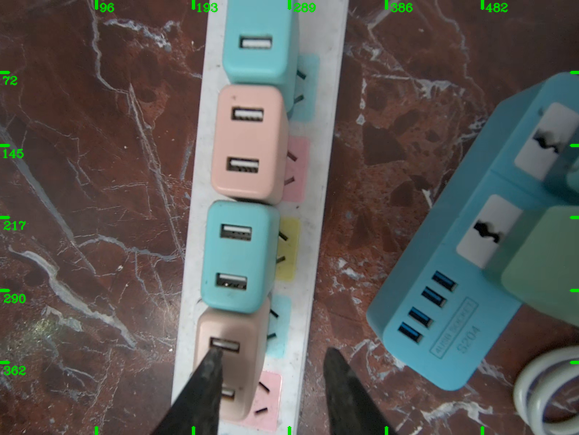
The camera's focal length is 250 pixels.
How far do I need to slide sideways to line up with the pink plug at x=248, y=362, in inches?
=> Left: 0.3 in
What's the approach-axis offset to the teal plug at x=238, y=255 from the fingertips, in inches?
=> 0.7 in
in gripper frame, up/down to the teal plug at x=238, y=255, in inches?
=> Up: 1.3 in
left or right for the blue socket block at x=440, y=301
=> Right
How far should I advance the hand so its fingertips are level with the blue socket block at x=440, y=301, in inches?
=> 1.5 in
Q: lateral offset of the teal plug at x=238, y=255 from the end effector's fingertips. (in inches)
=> Left: 0.4 in
